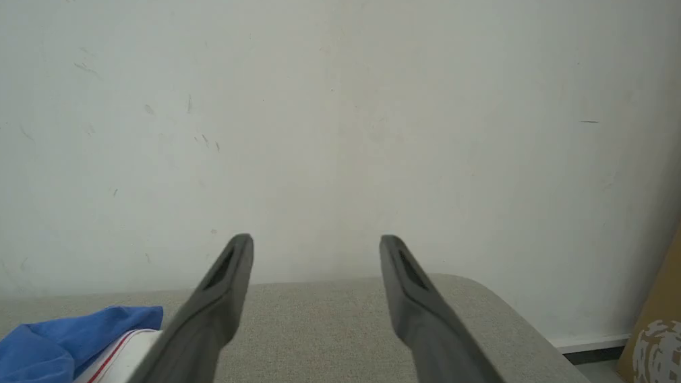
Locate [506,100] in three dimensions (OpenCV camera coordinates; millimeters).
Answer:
(264, -145, 553)

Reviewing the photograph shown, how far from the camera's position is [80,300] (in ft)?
1.402

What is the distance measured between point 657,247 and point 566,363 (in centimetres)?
51.7

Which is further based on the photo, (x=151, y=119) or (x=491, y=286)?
(x=491, y=286)

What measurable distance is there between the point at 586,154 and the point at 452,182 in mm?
240

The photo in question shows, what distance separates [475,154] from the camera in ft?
1.896

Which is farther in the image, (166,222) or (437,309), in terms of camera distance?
(166,222)

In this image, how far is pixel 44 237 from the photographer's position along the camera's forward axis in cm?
52.9

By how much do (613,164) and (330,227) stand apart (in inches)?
20.24

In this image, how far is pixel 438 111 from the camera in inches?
21.55

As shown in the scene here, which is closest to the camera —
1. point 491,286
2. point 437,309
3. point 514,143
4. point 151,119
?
point 437,309

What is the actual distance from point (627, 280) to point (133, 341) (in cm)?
89.4

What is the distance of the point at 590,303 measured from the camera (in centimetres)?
72.1

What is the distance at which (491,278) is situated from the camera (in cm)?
66.5

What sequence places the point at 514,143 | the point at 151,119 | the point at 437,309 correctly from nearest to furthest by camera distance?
the point at 437,309, the point at 151,119, the point at 514,143

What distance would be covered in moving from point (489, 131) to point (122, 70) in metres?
0.576

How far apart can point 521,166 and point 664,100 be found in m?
0.264

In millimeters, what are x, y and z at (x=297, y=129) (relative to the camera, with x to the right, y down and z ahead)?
(-68, -97, 529)

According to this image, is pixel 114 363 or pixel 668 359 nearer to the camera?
pixel 114 363

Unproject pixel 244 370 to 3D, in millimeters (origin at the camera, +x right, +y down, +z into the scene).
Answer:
(-95, 177, 317)

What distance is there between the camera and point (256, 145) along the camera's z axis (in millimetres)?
529

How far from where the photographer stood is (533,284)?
68.4 cm

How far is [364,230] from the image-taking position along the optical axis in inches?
23.68
